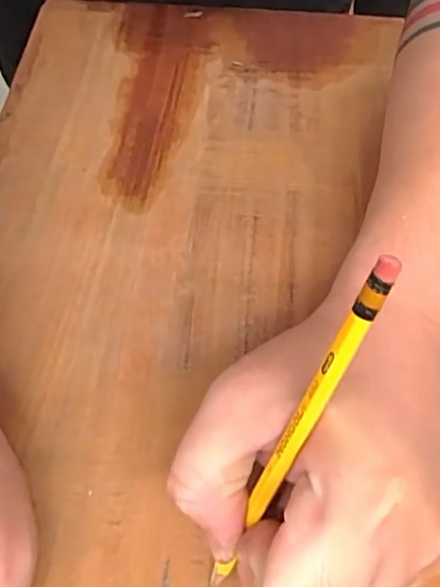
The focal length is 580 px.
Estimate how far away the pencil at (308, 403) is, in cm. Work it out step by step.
Edges: (393, 258), (216, 585)
Physical size across the view ≈ 12.2 cm
Size in pixels = sqrt((393 - 216)^2 + (585 - 258)^2) = 372 px
Distance = focal length * physical size / size in pixels = 580 * 12.2 / 372 = 19.0 cm
